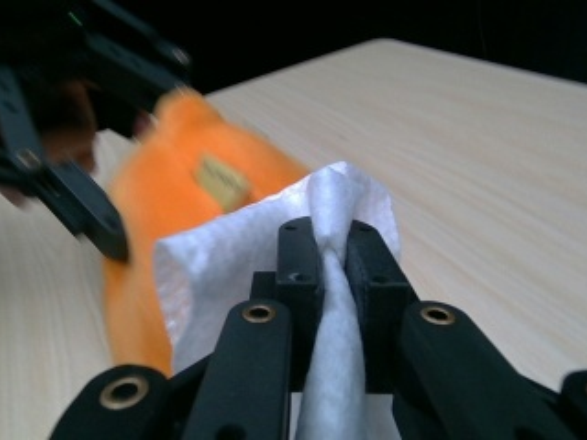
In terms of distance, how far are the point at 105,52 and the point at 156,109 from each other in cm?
3.1

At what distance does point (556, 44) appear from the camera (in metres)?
1.39

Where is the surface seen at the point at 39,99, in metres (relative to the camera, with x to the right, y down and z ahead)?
(-0.115, -0.054, 0.176)

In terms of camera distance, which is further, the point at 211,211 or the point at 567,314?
the point at 567,314

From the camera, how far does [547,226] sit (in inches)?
10.78

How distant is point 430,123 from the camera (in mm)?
409

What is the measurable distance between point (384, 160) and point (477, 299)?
0.17 m

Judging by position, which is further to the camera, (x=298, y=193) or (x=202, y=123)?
(x=202, y=123)

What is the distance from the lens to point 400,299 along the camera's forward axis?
7.5 cm

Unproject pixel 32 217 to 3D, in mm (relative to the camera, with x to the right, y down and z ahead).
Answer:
(-239, -3, 357)

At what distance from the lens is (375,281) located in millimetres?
77

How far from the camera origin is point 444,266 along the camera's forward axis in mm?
256

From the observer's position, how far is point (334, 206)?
10.6 cm

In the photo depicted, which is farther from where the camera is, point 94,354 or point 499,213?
point 499,213

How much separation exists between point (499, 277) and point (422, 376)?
213 mm

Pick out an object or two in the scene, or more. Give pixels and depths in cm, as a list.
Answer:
- wipe (336, 208): 10.5 cm
- toy (180, 184): 13.9 cm

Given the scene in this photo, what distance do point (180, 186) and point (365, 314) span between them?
0.286ft

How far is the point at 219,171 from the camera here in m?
0.14
